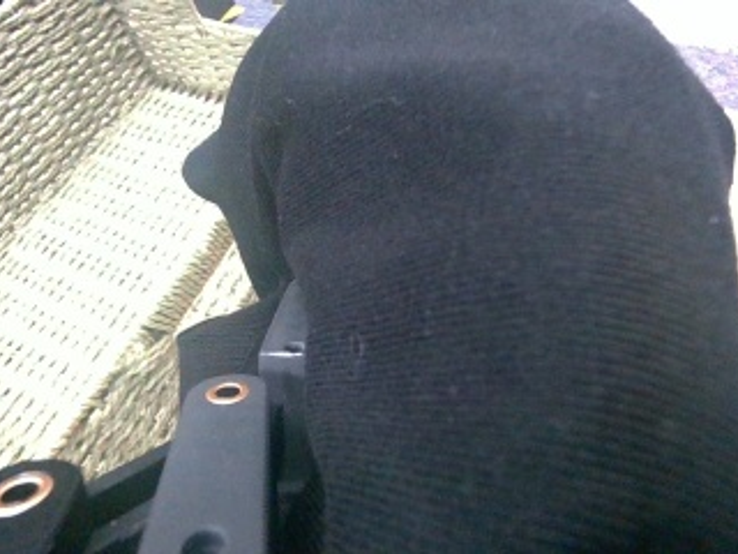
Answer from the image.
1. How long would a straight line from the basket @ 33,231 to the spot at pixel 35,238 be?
0.008 m
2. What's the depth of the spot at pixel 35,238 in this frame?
0.383 m
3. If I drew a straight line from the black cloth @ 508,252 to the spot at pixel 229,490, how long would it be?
0.044 m
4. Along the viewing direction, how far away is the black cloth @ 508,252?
0.056 m
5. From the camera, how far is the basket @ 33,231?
0.387 m
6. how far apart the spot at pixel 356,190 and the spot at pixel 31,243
0.403 m
